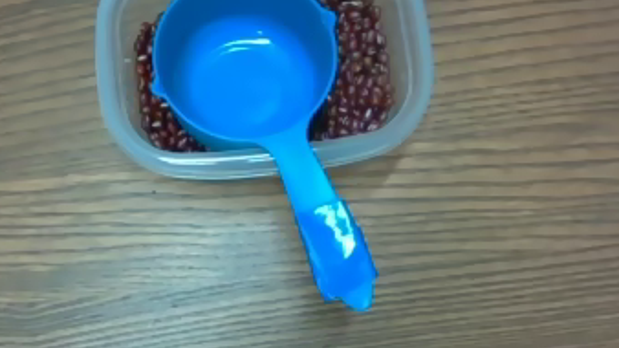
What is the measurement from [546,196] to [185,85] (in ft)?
0.715

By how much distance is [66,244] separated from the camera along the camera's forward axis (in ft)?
1.089

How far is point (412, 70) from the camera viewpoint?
0.977 feet

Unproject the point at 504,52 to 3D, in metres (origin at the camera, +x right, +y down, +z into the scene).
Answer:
(0.116, -0.073, 0.382)

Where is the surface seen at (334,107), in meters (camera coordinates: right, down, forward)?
(0.012, -0.035, 0.323)

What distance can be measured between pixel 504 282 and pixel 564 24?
0.534 feet

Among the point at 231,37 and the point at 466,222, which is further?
the point at 466,222

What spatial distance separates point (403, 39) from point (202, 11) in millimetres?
102

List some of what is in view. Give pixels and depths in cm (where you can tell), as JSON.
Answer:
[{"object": "blue long-handled scoop", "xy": [240, 61], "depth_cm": 33.2}, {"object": "clear plastic container", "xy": [405, 61]}]

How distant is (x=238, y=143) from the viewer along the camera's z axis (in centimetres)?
27.8

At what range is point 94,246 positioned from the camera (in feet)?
1.094

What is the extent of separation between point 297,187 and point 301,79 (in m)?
0.078

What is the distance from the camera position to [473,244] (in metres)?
0.355

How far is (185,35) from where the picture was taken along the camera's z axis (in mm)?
308

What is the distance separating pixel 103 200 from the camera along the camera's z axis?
33.9 cm

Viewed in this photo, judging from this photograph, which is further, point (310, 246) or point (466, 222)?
point (466, 222)

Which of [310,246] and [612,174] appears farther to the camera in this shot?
[612,174]

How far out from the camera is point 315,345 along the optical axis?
33.5 centimetres
